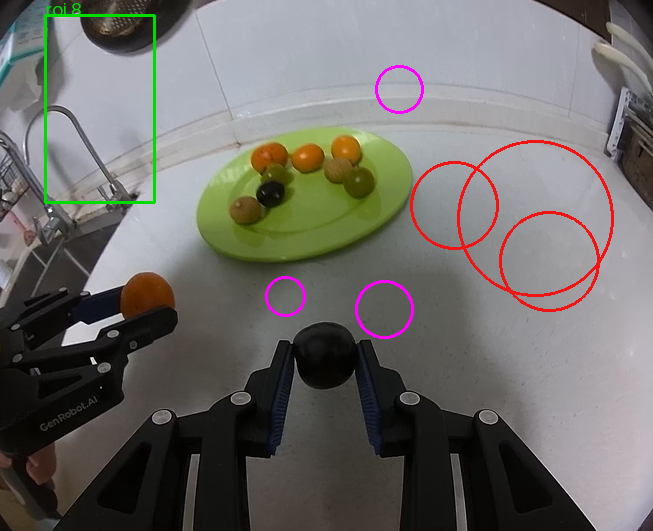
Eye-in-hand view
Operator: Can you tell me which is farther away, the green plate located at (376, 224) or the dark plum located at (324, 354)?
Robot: the green plate
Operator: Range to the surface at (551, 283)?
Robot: ~154 millimetres
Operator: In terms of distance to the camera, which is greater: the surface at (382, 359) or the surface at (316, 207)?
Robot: the surface at (316, 207)
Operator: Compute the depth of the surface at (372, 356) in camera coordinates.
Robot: ~98 millimetres
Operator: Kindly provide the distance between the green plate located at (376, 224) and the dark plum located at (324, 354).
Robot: ~115 millimetres
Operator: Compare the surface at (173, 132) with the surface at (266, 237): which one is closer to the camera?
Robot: the surface at (266, 237)
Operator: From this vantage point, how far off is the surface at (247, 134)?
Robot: ~361 millimetres
